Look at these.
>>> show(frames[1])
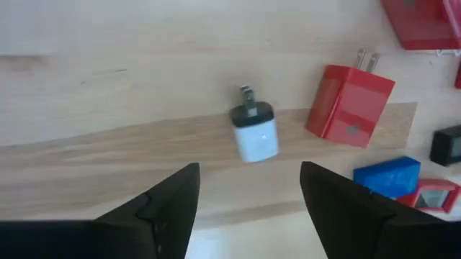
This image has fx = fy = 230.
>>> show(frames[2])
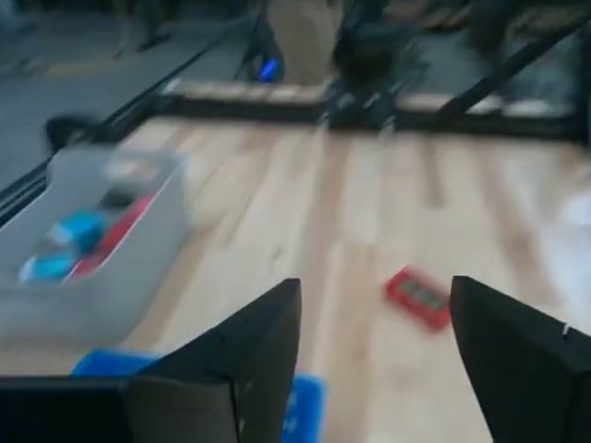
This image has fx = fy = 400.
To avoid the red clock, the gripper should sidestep left.
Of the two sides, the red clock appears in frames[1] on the right.
